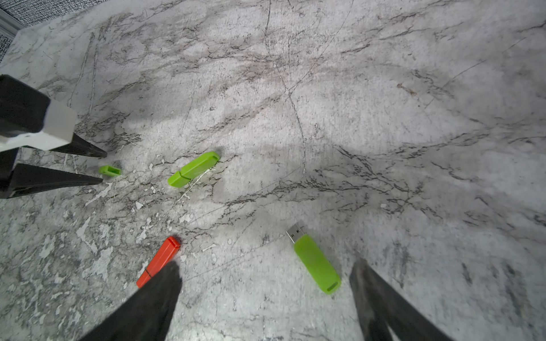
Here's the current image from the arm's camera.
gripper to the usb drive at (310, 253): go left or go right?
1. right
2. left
1
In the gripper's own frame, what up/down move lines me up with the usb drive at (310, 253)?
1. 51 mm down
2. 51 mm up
1
